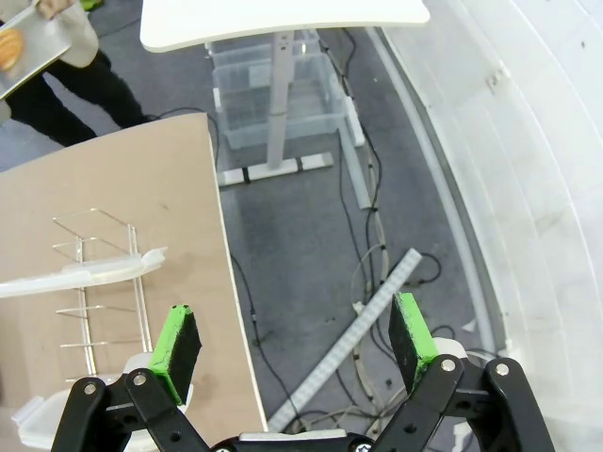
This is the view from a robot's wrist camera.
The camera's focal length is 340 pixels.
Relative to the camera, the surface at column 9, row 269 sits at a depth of 15.2 in.
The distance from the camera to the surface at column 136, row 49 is 64.1 in.
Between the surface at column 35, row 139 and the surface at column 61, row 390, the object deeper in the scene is the surface at column 35, row 139.
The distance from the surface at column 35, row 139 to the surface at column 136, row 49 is 30.5 in.
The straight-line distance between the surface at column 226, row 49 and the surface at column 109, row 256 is 62.5 in.
